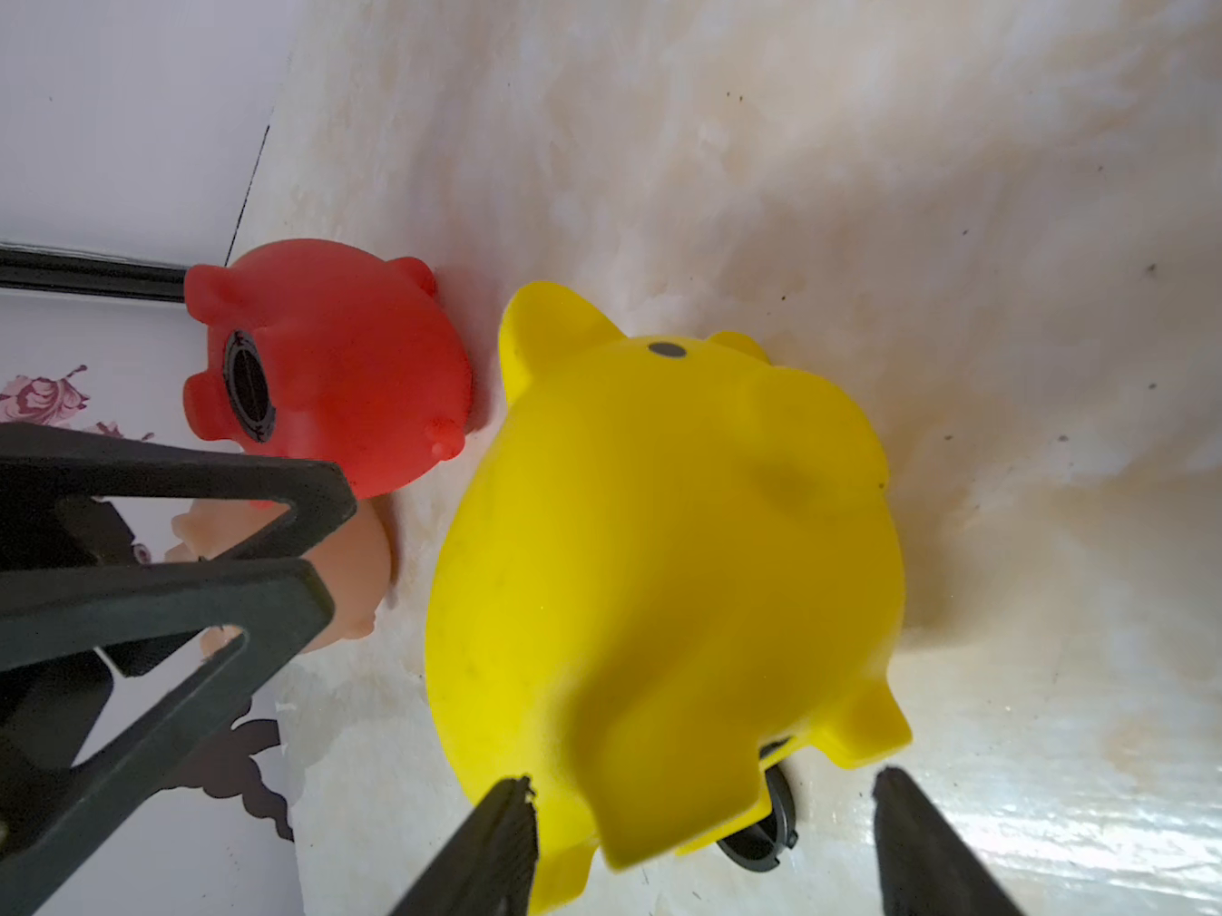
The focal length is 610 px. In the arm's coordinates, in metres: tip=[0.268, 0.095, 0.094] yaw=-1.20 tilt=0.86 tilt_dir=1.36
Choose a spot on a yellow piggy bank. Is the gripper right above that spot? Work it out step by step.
Yellow piggy bank: pixel (662, 553)
Going straight down, the gripper lands at: (703, 811)
Error right in the image ≈ -0.008 m
Error up in the image ≈ 0.037 m
Image right, in the arm's axes = (cos(yaw), sin(yaw)) = (cos(-1.20), sin(-1.20)) = (0.362, -0.932)
Image up, in the arm's axes = (-sin(yaw), cos(yaw)) = (0.932, 0.362)
Move = error right × image right + error up × image up = -0.008 × (0.362, -0.932) + 0.037 × (0.932, 0.362) = (0.032, 0.021) m
Goal = tip + move = (0.268, 0.095) + (0.032, 0.021) = (0.300, 0.116) m
Distance to move = √(0.032² + 0.021²) = 0.038 m
Lined up (within 0.02 m)? 0.038 ≥ 0.02, so no
